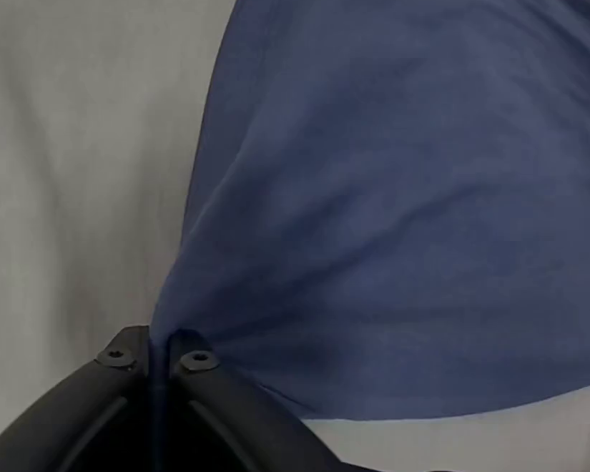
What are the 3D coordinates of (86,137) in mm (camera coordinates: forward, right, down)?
(158, -91, -42)

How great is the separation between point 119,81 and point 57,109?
34 mm

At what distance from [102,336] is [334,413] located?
95mm

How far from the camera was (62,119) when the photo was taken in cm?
15.7

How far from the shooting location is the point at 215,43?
201mm

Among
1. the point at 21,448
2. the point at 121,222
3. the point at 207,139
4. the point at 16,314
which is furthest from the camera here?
the point at 207,139

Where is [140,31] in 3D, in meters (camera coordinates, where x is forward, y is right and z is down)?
(0.189, -0.080, -0.111)

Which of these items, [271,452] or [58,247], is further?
[58,247]

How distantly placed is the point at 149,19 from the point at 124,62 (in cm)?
3.8

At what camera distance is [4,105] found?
0.149m

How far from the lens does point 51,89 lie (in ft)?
0.526

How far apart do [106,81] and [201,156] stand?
64 millimetres

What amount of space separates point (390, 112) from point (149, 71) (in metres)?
0.130

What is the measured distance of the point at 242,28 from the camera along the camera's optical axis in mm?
210

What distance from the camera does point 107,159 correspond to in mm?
158

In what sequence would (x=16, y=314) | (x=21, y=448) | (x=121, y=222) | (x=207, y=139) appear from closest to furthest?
(x=21, y=448) → (x=16, y=314) → (x=121, y=222) → (x=207, y=139)

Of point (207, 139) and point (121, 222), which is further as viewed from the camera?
point (207, 139)

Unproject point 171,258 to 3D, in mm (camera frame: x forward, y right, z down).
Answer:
(153, -47, 9)

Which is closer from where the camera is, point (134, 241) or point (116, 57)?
point (134, 241)

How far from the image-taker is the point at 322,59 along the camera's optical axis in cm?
21.4

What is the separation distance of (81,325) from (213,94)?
122 millimetres

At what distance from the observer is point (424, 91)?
0.232 metres

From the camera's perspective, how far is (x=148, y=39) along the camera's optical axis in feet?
0.619
